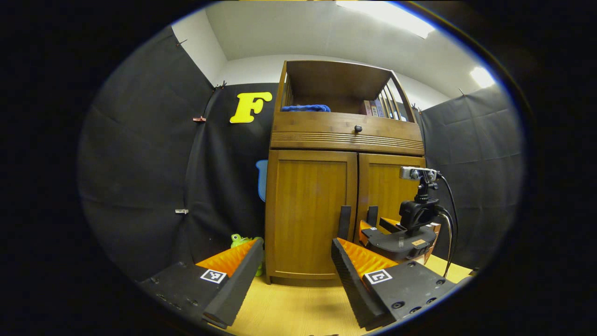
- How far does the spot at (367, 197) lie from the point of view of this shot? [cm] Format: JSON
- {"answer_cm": 43.0}
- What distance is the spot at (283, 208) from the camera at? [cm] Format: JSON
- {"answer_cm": 44.7}
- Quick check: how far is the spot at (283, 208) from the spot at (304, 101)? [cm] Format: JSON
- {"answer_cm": 84.5}
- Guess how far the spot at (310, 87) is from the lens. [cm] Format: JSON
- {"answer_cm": 83.5}
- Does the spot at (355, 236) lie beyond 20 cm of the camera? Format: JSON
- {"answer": true}
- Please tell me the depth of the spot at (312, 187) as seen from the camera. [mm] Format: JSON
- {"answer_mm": 449}
